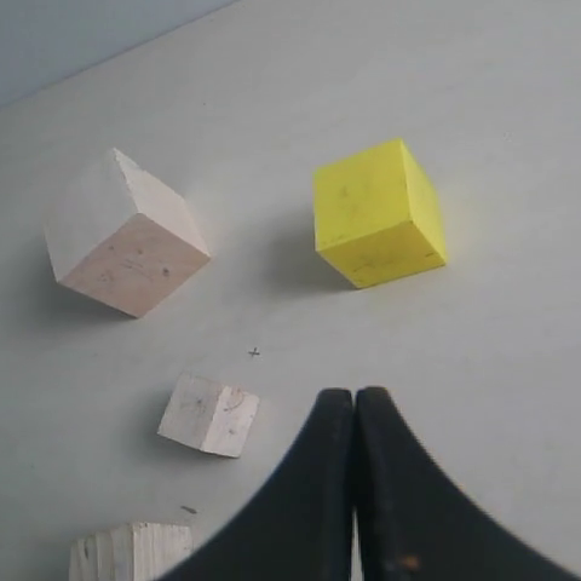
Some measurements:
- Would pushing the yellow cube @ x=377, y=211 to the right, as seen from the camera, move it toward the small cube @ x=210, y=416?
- No.
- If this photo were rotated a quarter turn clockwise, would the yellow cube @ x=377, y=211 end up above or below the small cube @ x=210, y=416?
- Below.
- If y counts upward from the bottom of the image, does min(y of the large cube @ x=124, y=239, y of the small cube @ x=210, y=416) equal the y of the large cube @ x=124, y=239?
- No.
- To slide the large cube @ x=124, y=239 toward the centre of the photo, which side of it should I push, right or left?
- Left.
